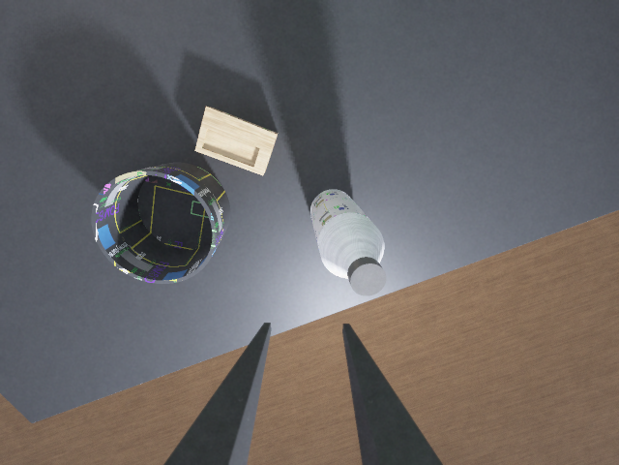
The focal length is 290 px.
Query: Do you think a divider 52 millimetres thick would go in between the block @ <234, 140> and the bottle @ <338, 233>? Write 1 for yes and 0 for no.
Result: 1
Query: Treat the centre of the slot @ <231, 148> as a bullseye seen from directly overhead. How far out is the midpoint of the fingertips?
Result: 94 millimetres.
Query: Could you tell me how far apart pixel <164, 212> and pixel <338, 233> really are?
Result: 274 millimetres.
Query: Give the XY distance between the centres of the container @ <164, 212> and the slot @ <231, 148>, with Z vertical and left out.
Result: 120 millimetres.
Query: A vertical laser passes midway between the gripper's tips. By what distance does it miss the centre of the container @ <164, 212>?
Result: 163 millimetres.
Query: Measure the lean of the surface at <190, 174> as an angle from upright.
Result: 1°.
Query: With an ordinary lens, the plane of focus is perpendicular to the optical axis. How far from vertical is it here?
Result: 70°.
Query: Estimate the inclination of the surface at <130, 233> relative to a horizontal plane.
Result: 89°.
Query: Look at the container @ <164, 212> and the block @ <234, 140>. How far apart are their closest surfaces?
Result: 25 millimetres.
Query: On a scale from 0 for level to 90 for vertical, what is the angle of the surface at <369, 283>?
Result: 0°.
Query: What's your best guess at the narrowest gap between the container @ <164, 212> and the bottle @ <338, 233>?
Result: 115 millimetres.
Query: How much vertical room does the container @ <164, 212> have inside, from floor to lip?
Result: 92 millimetres.
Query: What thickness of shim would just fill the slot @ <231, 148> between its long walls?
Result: 25 millimetres.
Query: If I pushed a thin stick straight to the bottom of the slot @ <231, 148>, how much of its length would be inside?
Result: 6 millimetres.
